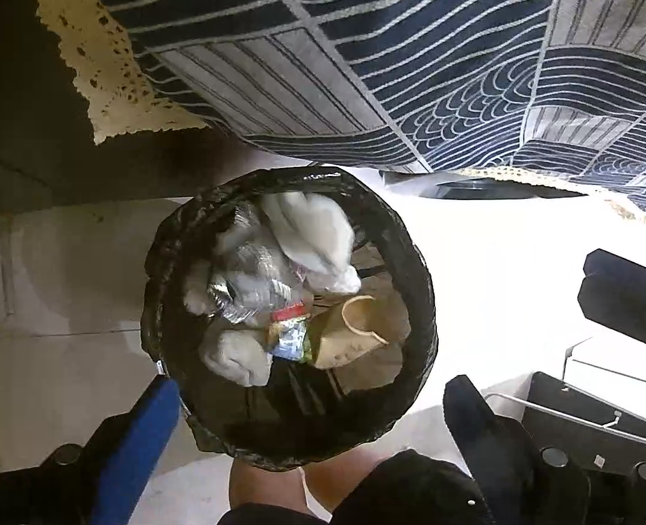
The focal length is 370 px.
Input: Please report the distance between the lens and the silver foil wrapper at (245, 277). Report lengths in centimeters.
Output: Roughly 29.4 centimeters from the viewpoint.
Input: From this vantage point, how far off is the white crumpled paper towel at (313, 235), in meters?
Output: It's about 0.298 meters away.
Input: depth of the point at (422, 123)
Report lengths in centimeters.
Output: Looks like 15.4 centimeters.
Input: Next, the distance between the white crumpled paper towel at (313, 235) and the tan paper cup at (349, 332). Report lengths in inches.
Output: I get 4.3 inches.
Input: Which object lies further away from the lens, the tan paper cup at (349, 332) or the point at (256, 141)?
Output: I think the tan paper cup at (349, 332).
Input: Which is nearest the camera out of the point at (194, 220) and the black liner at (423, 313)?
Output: The point at (194, 220) is nearer the lens.
